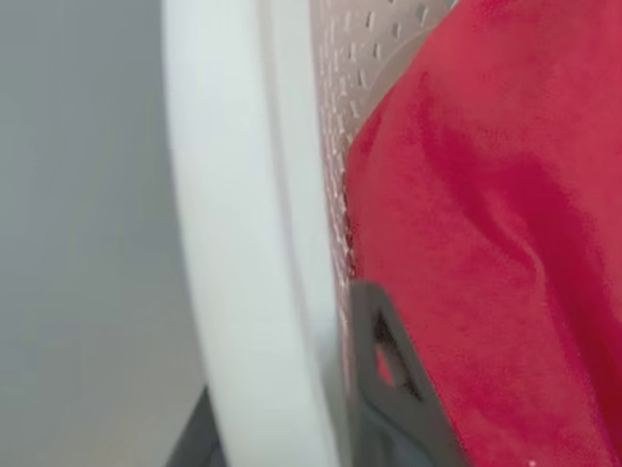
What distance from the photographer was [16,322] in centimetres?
30.9

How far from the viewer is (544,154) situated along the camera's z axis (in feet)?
0.50

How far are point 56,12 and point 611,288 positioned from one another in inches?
13.01

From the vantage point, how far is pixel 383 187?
0.536 ft

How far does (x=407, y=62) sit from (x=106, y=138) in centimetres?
19.4

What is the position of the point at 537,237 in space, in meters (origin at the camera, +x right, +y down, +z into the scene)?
(0.053, 0.001, 0.156)

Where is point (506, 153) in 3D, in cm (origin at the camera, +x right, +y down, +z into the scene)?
(4.5, -1.8, 15.4)

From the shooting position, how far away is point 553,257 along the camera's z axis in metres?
0.16

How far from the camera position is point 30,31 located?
0.37m

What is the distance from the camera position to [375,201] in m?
0.16

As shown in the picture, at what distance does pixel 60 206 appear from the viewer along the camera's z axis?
31.5 centimetres

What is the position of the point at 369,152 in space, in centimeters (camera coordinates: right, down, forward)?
(1.5, -2.0, 16.7)

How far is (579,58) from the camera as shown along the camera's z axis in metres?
0.16

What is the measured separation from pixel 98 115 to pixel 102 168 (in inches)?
1.38

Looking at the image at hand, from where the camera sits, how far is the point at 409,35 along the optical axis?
17.7 centimetres
